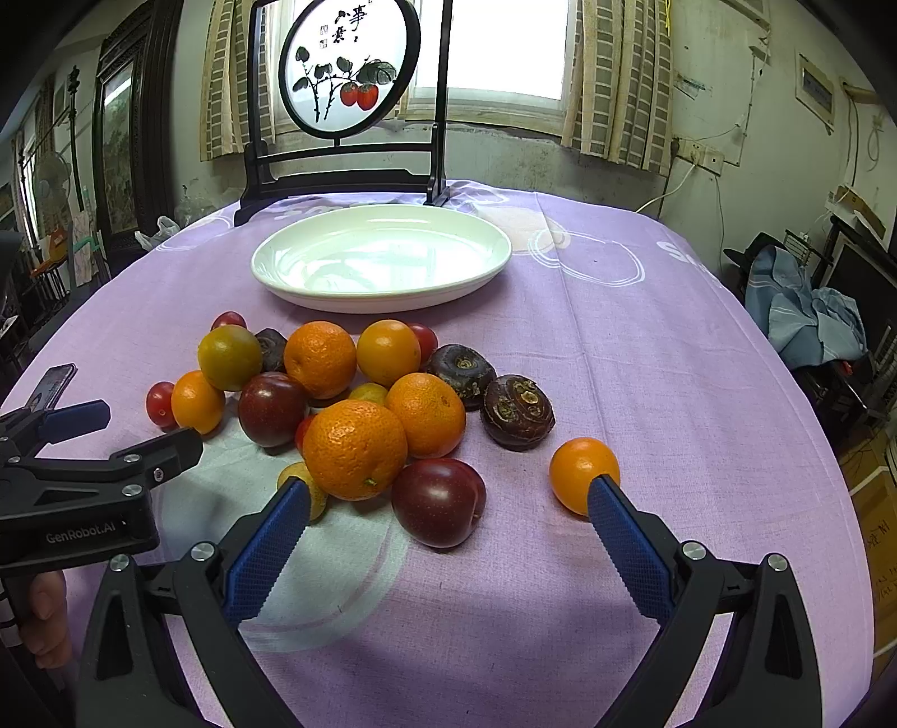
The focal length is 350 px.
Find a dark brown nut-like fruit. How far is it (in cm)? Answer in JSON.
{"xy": [518, 415], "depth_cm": 17.6}
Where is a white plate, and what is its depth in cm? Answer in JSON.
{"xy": [363, 259], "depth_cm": 33.7}
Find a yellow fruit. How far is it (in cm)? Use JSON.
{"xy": [319, 499], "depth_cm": 14.0}
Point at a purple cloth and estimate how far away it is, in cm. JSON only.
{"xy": [521, 628], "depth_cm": 11.4}
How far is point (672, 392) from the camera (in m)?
0.217
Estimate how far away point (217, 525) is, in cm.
13.5
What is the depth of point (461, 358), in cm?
21.0
